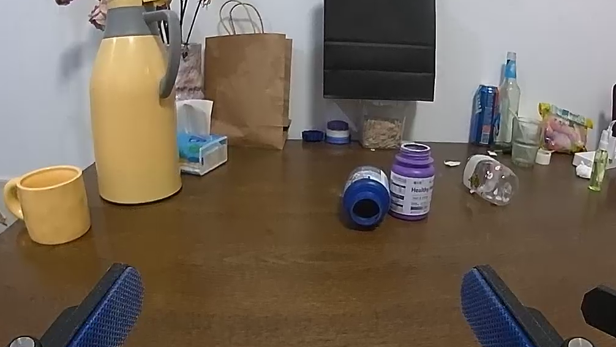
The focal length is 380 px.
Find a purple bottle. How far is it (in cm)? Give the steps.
Location: (413, 174)
Opposite edges: (408, 220), (415, 143)
Apparent span = sqrt((415 - 408)^2 + (220 - 143)^2) = 77 px
Physical span: about 10.8 cm
Depth = focal length * physical span / apparent span = 380 * 10.8 / 77 = 53.3 cm
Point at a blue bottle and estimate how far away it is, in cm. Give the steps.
Location: (365, 199)
Opposite edges: (341, 197), (390, 197)
Apparent span = 390 - 341 = 49 px
Physical span: about 6.3 cm
Depth = focal length * physical span / apparent span = 380 * 6.3 / 49 = 48.9 cm
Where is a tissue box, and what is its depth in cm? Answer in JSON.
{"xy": [202, 152], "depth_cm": 66.0}
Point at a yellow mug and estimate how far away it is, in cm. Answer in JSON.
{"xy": [46, 199], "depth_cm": 37.5}
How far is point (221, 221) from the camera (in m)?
0.496
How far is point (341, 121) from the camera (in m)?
0.947
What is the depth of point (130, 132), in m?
0.498
